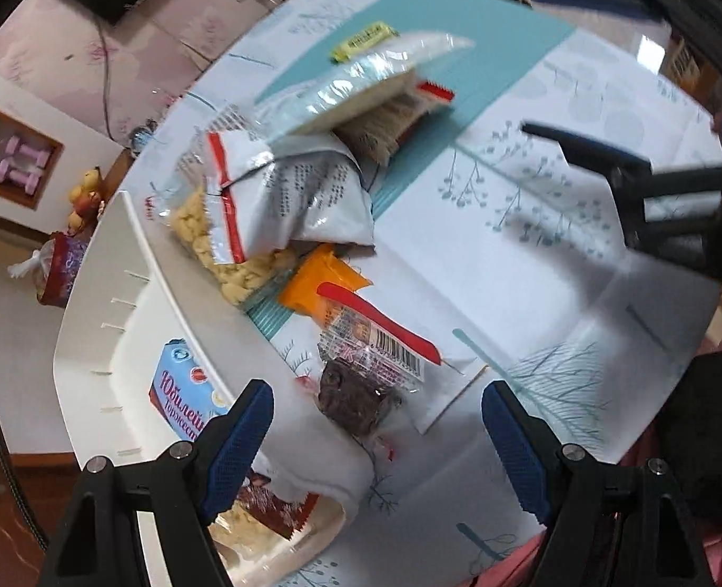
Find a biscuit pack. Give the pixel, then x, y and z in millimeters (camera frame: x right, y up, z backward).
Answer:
(186, 395), at (-129, -74, -205)

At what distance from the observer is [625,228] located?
102 mm

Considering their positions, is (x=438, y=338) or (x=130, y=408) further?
(x=130, y=408)

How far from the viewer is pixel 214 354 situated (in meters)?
0.15

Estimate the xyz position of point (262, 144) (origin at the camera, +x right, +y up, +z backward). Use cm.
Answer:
(-5.7, 8.6, -16.7)

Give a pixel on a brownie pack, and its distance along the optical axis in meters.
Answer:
(357, 399), 0.176 meters

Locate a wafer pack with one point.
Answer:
[323,286]

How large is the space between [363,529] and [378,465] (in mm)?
55

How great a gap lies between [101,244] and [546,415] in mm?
392

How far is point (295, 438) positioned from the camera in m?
0.15

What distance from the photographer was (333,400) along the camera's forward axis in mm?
186

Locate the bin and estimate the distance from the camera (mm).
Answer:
[108,343], 304 mm

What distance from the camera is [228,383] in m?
0.14

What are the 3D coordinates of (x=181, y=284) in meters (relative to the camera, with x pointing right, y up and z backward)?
(-0.113, 0.006, -0.182)

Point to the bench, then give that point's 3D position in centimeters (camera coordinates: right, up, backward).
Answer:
[533, 269], at (10.4, 1.5, -17.6)

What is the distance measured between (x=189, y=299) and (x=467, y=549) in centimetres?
23.8

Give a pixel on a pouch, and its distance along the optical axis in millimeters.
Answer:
(312, 195), 194 millimeters

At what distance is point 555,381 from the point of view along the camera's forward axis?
0.521ft

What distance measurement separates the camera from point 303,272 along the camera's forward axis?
0.697 feet

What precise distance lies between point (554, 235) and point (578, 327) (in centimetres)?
5.9

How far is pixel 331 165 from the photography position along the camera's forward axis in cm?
18.9

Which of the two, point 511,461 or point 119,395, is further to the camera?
point 119,395
